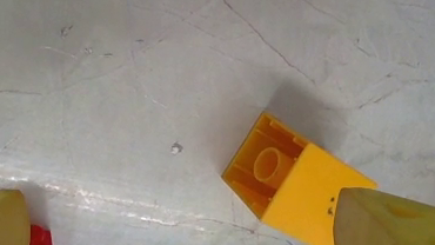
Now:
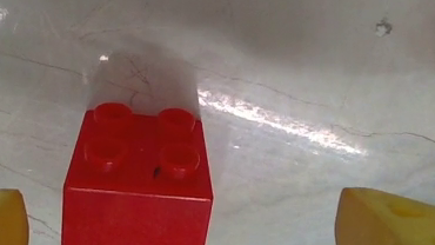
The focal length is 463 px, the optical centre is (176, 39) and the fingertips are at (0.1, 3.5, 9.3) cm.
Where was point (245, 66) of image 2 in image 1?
[82, 185]
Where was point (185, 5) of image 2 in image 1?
[34, 146]
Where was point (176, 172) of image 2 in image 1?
out of view
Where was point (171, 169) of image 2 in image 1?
out of view
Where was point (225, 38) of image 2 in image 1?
[66, 167]
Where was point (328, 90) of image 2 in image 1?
[143, 195]
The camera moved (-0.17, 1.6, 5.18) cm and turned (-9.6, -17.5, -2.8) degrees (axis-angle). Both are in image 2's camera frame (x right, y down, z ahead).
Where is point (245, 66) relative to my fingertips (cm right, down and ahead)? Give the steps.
Match in image 1: (82, 185)
Lens distortion: small
Without the rotation = (82, 185) rotated by (9.6, 17.5, 2.8) degrees = (221, 100)
Shift in y = 100 - 66 = 34 px
Pixels from centre = 100 - 39 = 61 px
Depth = (focal length * move down - pixels from centre * move ahead) / shift = (463 * 1.6 - 61 * 5.18) / 34 = (740.8 - 315.98) / 34 = 424.82 / 34 = 12.5 cm
Right of the camera = (x - centre x) * depth / focal length = (245 - 176) * 12.5 / 463 = 1.9 cm
Down from the camera = (y - centre y) * depth / focal length = (66 - 39) * 12.5 / 463 = 0.7 cm
Offset = (right, down, depth) - fingertips = (1.9, 0.7, 12.5) - (0.1, 3.5, 9.3) = (1.8, -2.8, 3.2) cm
Between the fingers? no
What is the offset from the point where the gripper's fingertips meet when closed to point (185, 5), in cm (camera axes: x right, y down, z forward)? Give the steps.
Match in image 1: (34, 146)
Lens distortion: small
Without the rotation = (34, 146) rotated by (9.6, 17.5, 2.8) degrees = (179, 60)
Shift in y = 60 - 5 = 55 px
Pixels from centre = 60 - 39 = 21 px
Depth = (focal length * move down - pixels from centre * move ahead) / shift = (463 * 1.6 - 21 * 5.18) / 55 = (740.8 - 108.78) / 55 = 632.02 / 55 = 11.5 cm
Right of the camera = (x - centre x) * depth / focal length = (185 - 176) * 11.5 / 463 = 0.2 cm
Down from the camera = (y - centre y) * depth / focal length = (5 - 39) * 11.5 / 463 = -0.8 cm
Offset = (right, down, depth) - fingertips = (0.2, -0.8, 11.5) - (0.1, 3.5, 9.3) = (0.1, -4.3, 2.2) cm
Between the fingers? no
